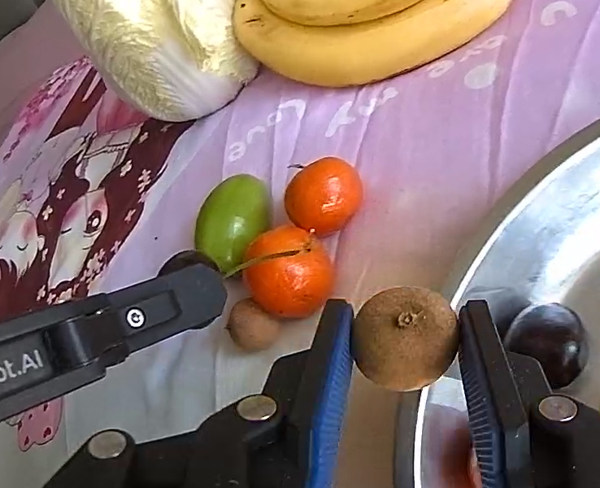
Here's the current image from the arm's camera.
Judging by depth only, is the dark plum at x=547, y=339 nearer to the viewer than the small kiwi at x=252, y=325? yes
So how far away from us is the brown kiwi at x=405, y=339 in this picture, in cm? about 11 cm
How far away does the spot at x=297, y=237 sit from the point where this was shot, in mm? about 213 mm
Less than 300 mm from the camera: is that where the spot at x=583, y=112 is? yes
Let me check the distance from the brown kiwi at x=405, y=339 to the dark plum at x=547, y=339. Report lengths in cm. about 6 cm
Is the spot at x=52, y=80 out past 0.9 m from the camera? no
